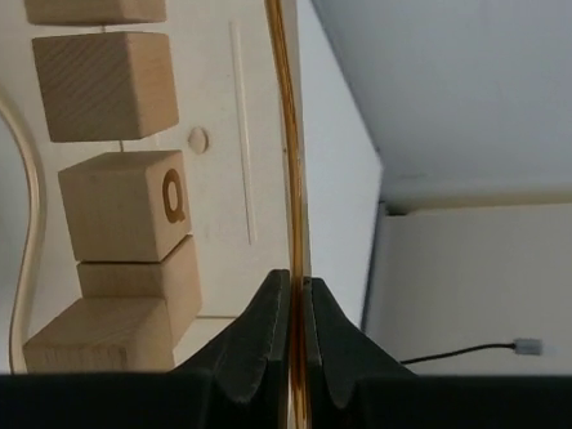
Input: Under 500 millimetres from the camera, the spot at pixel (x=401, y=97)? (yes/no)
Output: No.
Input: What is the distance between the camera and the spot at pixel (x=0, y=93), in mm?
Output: 171 millimetres from the camera.
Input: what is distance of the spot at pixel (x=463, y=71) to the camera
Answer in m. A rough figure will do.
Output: Looks like 0.60 metres.
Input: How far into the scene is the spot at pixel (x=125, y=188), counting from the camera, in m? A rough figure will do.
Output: Looks like 0.14 metres.
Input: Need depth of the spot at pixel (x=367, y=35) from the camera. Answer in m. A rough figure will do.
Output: It's roughly 0.58 metres from the lens.
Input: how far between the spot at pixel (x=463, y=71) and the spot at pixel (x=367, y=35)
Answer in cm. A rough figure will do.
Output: It comes to 12 centimetres.
